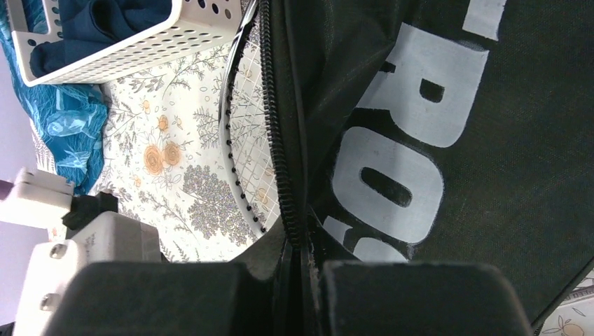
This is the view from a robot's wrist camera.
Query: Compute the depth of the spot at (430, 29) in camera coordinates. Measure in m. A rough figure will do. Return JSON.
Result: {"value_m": 0.20}
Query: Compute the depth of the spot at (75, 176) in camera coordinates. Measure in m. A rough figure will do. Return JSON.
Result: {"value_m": 0.48}
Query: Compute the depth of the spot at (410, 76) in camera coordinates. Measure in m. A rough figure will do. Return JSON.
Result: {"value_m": 0.21}
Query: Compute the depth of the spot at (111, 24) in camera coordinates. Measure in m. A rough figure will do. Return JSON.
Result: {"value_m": 0.27}
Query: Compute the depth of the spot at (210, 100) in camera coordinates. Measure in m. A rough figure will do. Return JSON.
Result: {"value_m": 0.32}
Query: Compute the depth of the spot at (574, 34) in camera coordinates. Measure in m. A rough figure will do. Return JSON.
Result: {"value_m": 0.17}
